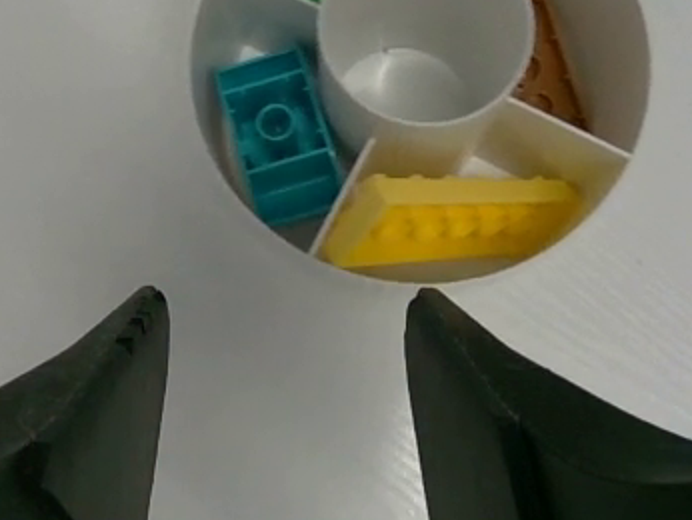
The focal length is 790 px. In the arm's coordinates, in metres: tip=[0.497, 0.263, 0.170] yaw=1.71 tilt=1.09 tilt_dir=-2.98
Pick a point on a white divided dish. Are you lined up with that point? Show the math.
White divided dish: pixel (417, 37)
Going straight down, the gripper lands at: (309, 351)
Error right in the picture: about 0.044 m
Error up in the picture: about 0.117 m
Picture right, in the arm's axes = (cos(yaw), sin(yaw)) = (cos(1.71), sin(1.71)) = (-0.139, 0.990)
Picture up, in the arm's axes = (-sin(yaw), cos(yaw)) = (-0.990, -0.139)
Move = error right * picture right + error up * picture up = 0.044 * (-0.139, 0.990) + 0.117 * (-0.990, -0.139) = (-0.122, 0.027) m
New position = tip + move = (0.497, 0.263) + (-0.122, 0.027) = (0.375, 0.290) m
Length of the move = sqrt((-0.122)^2 + 0.027^2) = 0.125 m
Lined up (within 0.02 m)? 0.125 >= 0.02, so no
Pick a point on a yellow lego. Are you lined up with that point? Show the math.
Yellow lego: pixel (399, 221)
Going straight down, the gripper lands at: (309, 351)
Error right in the picture: about 0.029 m
Error up in the picture: about 0.033 m
Picture right, in the arm's axes = (cos(yaw), sin(yaw)) = (cos(1.71), sin(1.71)) = (-0.139, 0.990)
Picture up, in the arm's axes = (-sin(yaw), cos(yaw)) = (-0.990, -0.139)
Move = error right * picture right + error up * picture up = 0.029 * (-0.139, 0.990) + 0.033 * (-0.990, -0.139) = (-0.037, 0.024) m
New position = tip + move = (0.497, 0.263) + (-0.037, 0.024) = (0.460, 0.287) m
Length of the move = sqrt((-0.037)^2 + 0.024^2) = 0.044 m
Lined up (within 0.02 m)? 0.044 >= 0.02, so no
